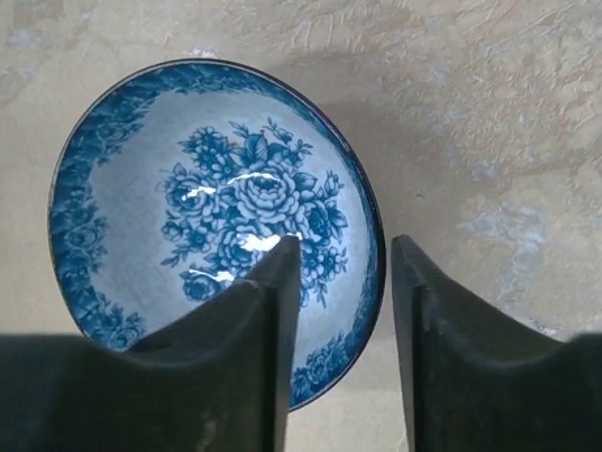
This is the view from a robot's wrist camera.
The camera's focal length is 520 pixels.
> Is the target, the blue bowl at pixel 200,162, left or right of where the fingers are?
Left.
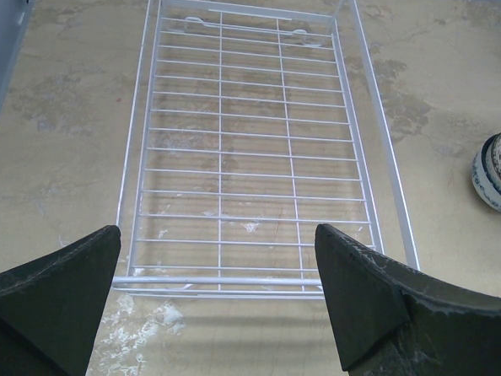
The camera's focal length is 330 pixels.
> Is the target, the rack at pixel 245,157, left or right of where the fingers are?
Right.
